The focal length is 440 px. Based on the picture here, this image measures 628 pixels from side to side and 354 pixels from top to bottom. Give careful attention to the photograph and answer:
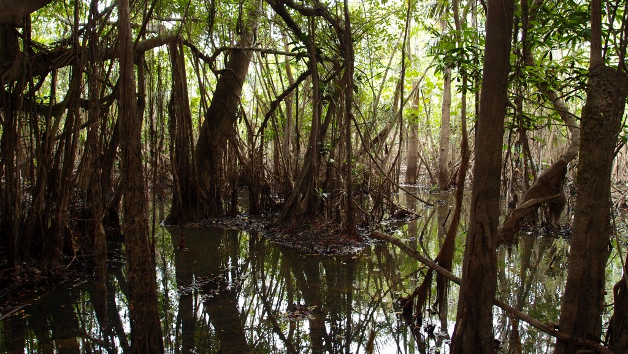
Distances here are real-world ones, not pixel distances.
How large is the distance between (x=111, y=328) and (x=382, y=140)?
16.7 ft

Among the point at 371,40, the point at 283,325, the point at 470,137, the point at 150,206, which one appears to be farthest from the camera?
the point at 150,206

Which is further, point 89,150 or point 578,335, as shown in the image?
point 89,150

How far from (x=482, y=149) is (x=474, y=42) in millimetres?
1602

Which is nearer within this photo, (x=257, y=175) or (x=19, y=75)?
(x=19, y=75)

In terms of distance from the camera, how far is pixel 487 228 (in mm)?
2188

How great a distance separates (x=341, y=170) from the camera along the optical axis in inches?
252

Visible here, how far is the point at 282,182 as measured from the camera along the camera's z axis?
890 centimetres

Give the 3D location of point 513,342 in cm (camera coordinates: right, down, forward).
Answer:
(123, 102, 273)

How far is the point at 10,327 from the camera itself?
292 cm

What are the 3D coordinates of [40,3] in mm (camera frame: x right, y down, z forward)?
(-1986, -1257, 3219)

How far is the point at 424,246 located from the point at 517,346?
330 centimetres

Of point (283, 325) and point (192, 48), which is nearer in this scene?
point (283, 325)

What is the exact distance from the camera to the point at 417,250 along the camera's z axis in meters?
5.13

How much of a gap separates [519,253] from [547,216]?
1.12m

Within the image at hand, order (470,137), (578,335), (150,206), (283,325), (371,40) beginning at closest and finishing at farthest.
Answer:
(578,335), (283,325), (470,137), (371,40), (150,206)

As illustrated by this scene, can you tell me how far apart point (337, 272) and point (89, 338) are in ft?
7.39

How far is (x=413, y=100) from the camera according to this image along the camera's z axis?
1184cm

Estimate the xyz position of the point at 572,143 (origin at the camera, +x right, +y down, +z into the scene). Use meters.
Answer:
(2.59, -0.34, 4.44)

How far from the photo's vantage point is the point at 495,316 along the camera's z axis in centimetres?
307

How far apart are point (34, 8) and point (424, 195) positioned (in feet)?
30.1

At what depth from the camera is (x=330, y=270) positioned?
437 centimetres

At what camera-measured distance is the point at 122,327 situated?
9.71ft
